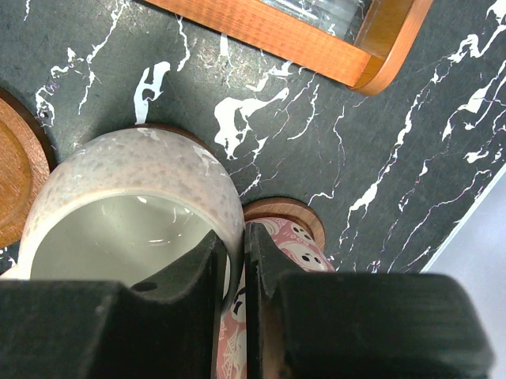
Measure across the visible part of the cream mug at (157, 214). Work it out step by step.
Actual size: about 7.6 cm
Edge pixels: (37, 197), (243, 227)
Apparent size = sqrt((243 - 37)^2 + (227 - 197)^2) = 208 px
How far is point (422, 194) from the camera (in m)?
0.262
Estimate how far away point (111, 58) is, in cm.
16.6
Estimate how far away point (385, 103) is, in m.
0.217
